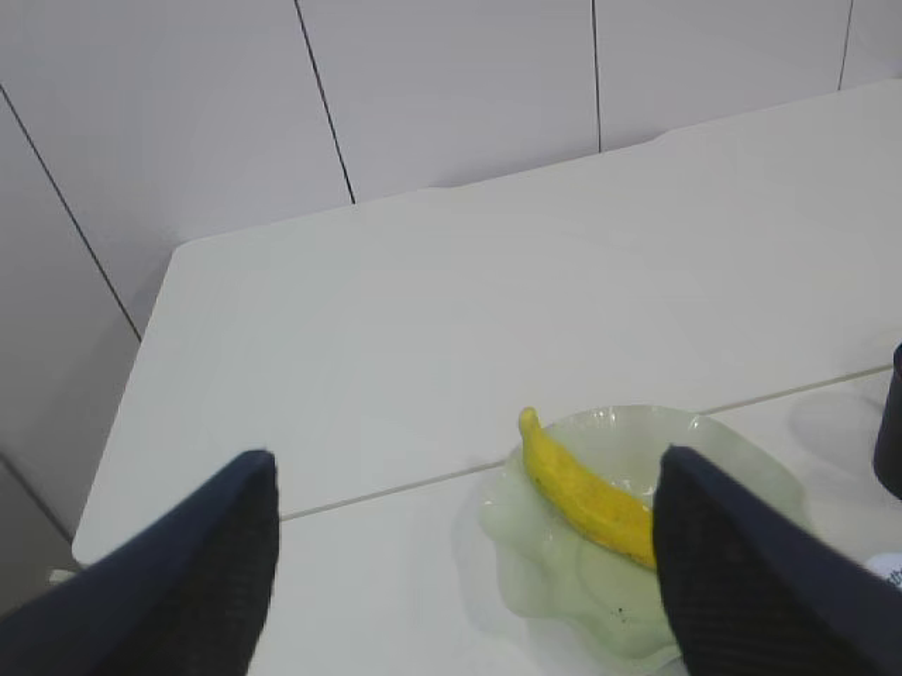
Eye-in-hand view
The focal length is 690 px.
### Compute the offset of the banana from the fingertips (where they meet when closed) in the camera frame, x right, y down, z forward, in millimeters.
(104, 110, 391)

